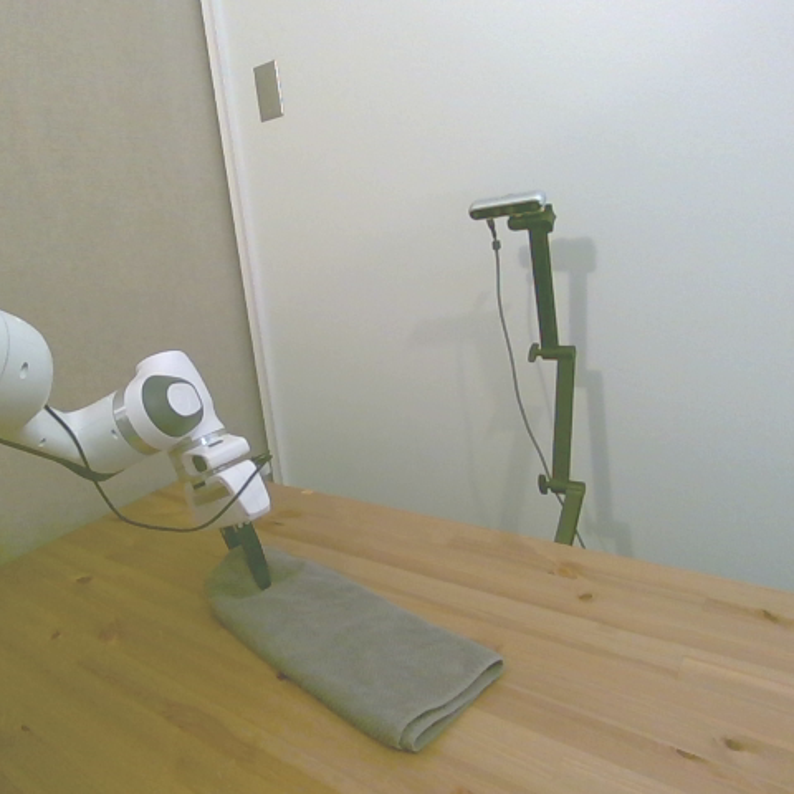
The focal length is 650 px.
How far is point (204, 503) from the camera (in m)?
0.932
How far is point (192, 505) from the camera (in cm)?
97.3
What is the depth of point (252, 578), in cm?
91.6
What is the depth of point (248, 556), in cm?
88.5
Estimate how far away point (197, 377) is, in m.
0.905
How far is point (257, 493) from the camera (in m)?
0.832
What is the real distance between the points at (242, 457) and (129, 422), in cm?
15.3
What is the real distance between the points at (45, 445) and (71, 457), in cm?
5.1
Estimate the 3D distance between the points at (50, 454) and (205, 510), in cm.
24.3
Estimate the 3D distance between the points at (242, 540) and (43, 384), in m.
0.367
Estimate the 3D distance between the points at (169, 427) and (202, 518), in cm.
21.5
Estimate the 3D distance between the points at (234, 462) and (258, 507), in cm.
6.8
